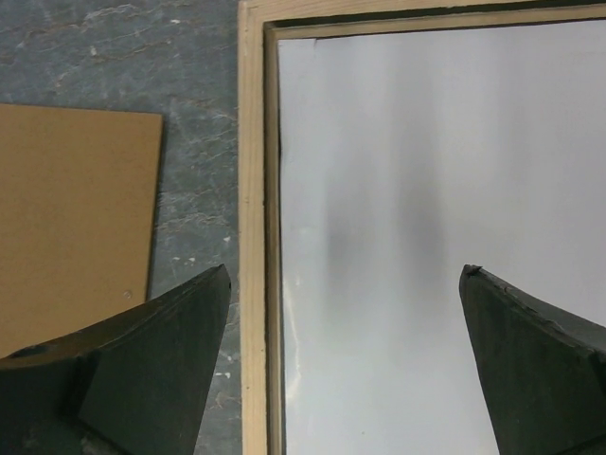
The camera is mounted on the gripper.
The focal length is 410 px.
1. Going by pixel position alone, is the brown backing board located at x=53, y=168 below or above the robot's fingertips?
above
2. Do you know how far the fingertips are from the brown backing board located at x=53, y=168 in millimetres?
233 millimeters
